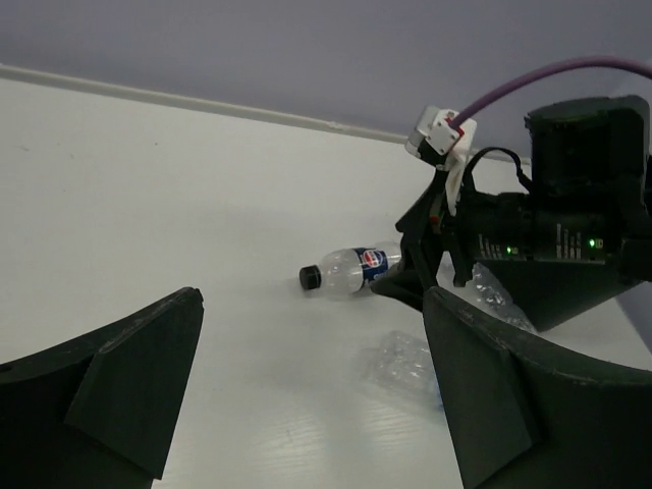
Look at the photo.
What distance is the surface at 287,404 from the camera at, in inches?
17.0
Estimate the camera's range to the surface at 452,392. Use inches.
4.6
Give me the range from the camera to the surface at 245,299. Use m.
0.485
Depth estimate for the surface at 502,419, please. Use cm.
8.4
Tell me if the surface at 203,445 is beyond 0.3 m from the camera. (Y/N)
Y
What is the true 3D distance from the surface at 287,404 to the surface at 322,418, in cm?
4.1
